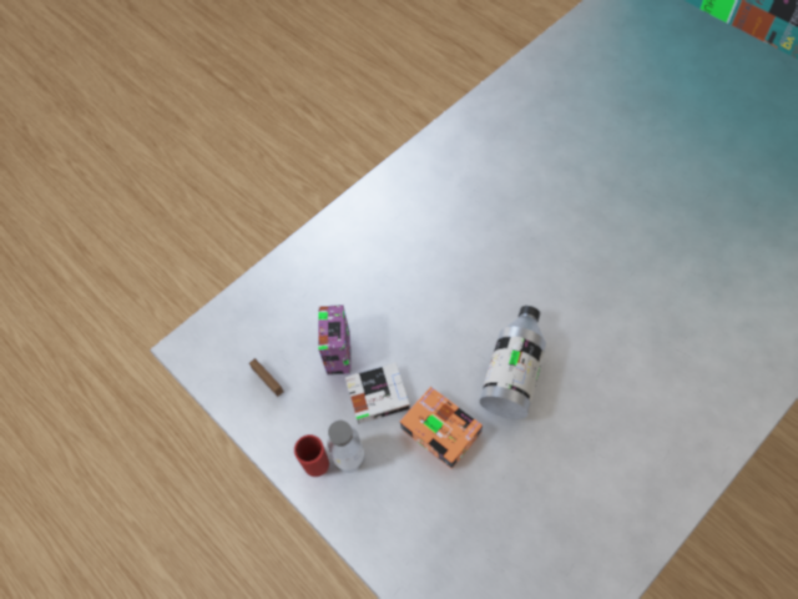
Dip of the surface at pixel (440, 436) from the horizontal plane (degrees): 0
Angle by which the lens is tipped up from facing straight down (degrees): 30
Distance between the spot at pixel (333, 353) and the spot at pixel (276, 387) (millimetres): 102
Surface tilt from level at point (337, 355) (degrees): 90
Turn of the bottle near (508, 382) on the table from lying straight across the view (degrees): 71
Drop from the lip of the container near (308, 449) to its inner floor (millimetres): 58
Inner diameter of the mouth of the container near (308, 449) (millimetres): 33
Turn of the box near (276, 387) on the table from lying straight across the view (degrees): 47
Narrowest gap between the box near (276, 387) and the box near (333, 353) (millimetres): 65
